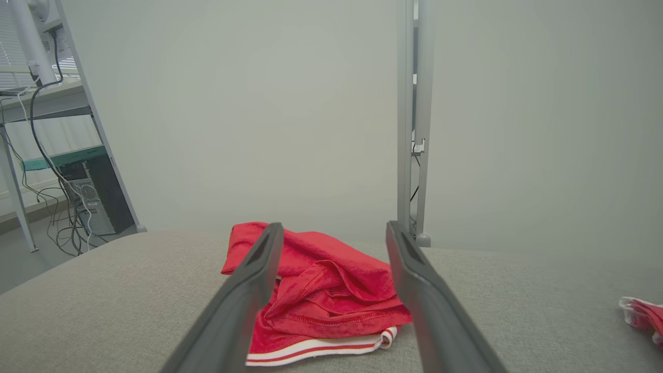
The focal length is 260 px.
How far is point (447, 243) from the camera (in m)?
0.686
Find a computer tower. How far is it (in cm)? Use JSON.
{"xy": [88, 174], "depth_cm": 111.1}
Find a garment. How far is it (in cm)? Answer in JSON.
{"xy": [334, 311], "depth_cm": 24.9}
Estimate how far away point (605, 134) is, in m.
0.498
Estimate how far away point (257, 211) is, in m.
0.802
